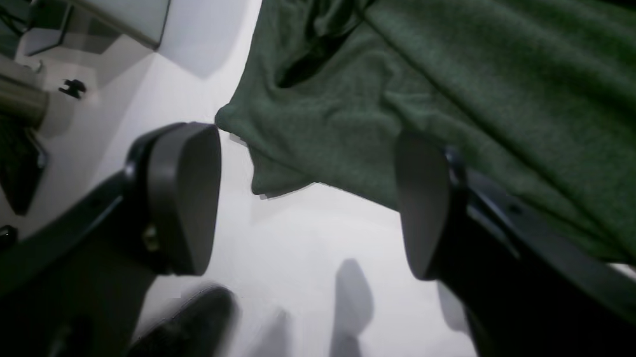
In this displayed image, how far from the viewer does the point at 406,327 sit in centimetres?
21.2

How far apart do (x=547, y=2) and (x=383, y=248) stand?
6.73 inches

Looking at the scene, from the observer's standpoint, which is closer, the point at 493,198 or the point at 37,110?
the point at 493,198

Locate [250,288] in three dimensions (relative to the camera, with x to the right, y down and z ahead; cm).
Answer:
(-5.6, 9.0, 28.2)

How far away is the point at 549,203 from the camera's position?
7.01 inches

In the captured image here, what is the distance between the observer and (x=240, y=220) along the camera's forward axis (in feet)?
0.999

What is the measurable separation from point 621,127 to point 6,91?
0.853 meters

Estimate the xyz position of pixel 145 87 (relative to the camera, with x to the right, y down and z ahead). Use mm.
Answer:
(-227, -120, 449)

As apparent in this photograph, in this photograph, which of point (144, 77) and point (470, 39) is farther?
point (144, 77)

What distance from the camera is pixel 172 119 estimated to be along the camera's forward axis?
1.313 ft

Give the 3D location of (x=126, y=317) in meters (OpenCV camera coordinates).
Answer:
(-0.042, 0.030, 0.074)

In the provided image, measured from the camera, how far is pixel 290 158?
0.277m

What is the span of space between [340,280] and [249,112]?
173 mm

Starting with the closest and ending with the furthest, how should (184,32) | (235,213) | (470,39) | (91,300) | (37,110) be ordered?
(91,300), (470,39), (235,213), (184,32), (37,110)

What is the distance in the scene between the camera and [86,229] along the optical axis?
0.063 metres

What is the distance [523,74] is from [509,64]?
0.40 inches

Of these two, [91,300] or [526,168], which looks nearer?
[91,300]

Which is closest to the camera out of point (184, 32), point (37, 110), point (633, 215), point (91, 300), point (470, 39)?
point (91, 300)

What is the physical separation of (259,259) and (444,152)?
0.228 metres

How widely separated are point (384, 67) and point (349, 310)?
0.561 feet

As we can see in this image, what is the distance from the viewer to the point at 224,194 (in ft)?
1.059

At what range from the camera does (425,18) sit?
9.45 inches

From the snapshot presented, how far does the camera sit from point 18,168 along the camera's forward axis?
0.571m
